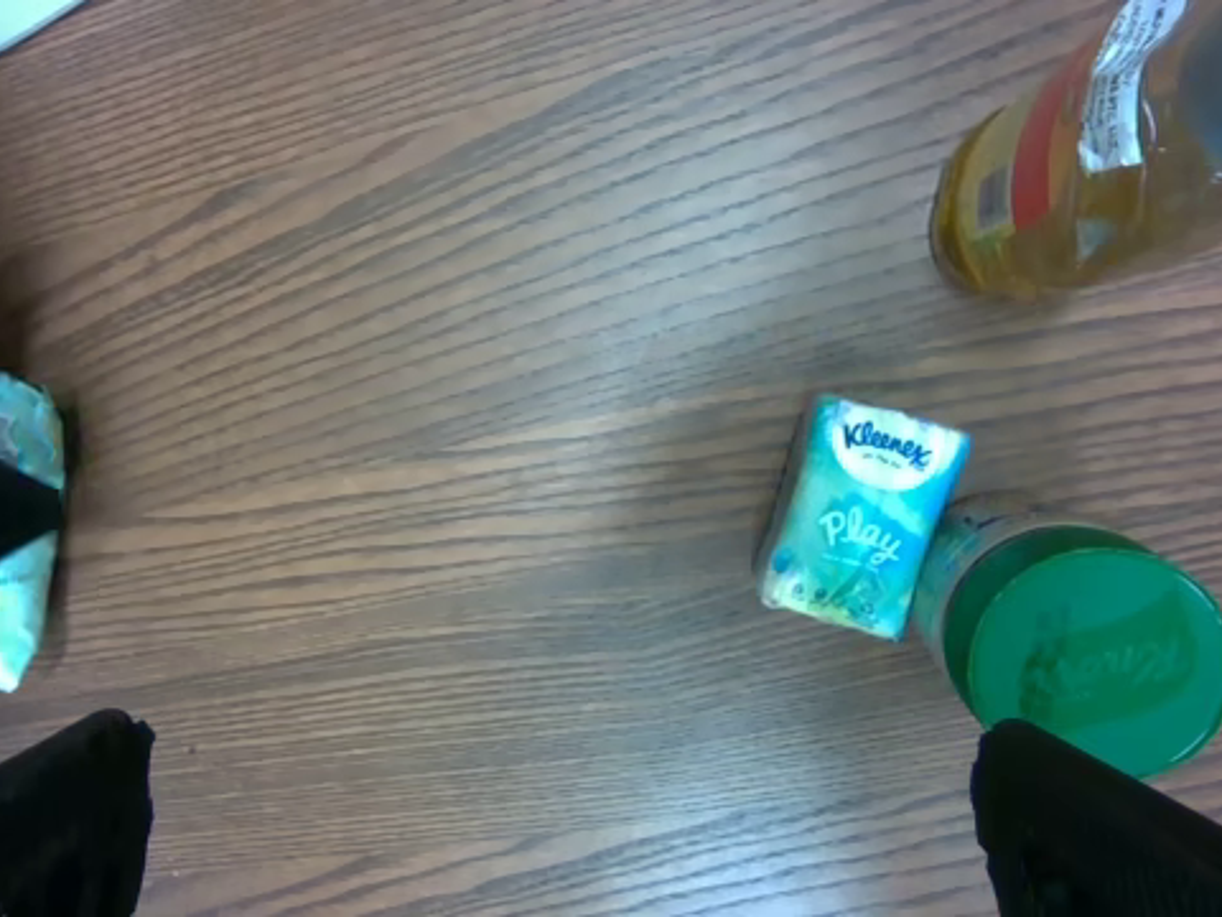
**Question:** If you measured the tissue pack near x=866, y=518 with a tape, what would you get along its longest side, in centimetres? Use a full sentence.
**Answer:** A ruler laid along the tissue pack near x=866, y=518 would read about 7 cm.

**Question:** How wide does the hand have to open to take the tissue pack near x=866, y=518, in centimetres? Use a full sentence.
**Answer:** To fit around the tissue pack near x=866, y=518, the fingers should spread 5 cm.

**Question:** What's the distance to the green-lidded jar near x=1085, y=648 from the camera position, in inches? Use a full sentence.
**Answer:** The green-lidded jar near x=1085, y=648 has a depth from the camera of 8 in.

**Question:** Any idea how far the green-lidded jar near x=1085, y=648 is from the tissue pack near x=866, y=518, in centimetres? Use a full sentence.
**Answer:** From the green-lidded jar near x=1085, y=648 to the tissue pack near x=866, y=518 it is 7 cm.

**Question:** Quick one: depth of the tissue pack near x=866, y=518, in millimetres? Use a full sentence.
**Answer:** Measured from the camera, the tissue pack near x=866, y=518 is 268 mm away.

